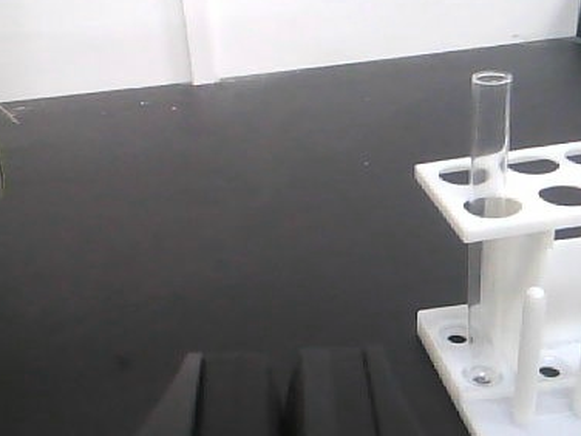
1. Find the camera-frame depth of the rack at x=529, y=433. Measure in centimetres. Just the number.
33.7
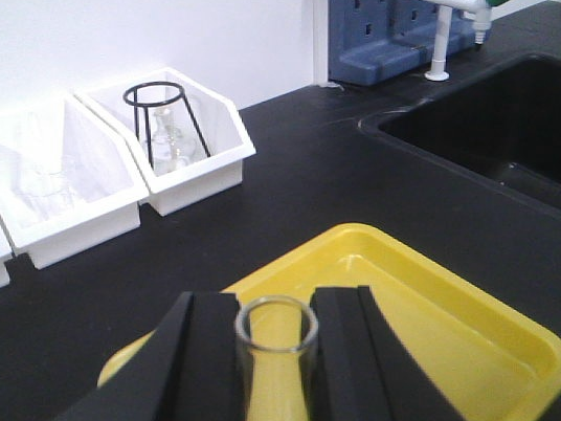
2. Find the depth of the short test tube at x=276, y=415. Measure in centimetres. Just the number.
10.4
